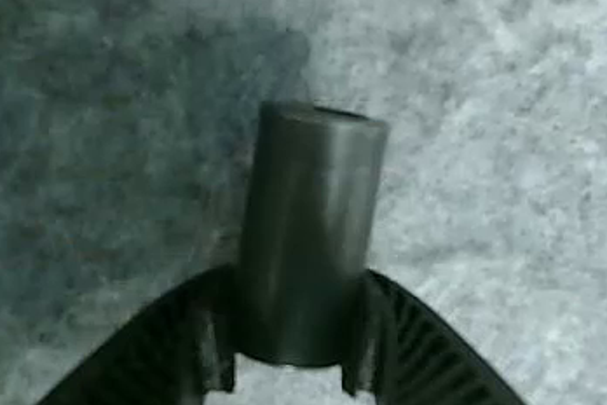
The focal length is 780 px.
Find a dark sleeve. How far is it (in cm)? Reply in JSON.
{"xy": [311, 213], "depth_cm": 11.1}
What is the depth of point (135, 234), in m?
0.13
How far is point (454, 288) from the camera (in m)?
0.14
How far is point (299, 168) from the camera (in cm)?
11.1
